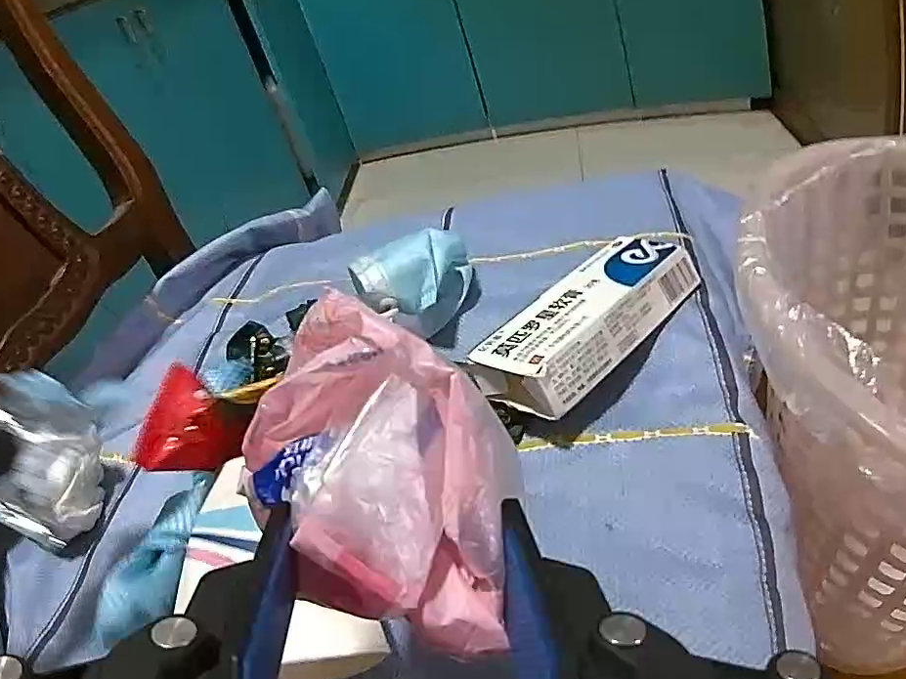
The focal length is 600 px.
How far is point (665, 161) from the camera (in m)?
1.30
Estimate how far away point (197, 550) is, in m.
0.21
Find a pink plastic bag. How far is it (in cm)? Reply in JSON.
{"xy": [391, 456], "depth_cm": 11.4}
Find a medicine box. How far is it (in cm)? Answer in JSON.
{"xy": [591, 319], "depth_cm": 25.2}
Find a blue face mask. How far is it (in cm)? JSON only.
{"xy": [420, 275], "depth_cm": 31.4}
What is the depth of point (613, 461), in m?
0.23
